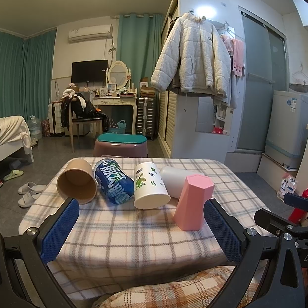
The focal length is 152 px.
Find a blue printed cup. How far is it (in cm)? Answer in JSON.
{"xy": [114, 185], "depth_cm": 29.0}
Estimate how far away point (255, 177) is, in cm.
142.3
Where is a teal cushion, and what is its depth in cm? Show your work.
Location: (122, 138)
Endpoints: (98, 137), (146, 140)
Apparent size = √((146 - 98)² + (140 - 137)²) = 48 px
Physical size ≈ 31.1 cm
Depth = focal length · physical size / apparent size = 152 · 31.1 / 48 = 98.5 cm
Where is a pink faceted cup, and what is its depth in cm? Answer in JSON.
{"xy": [193, 201], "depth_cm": 23.4}
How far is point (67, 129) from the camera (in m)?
2.541
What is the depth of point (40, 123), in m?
2.439
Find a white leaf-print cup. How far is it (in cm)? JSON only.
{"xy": [150, 187], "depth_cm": 27.1}
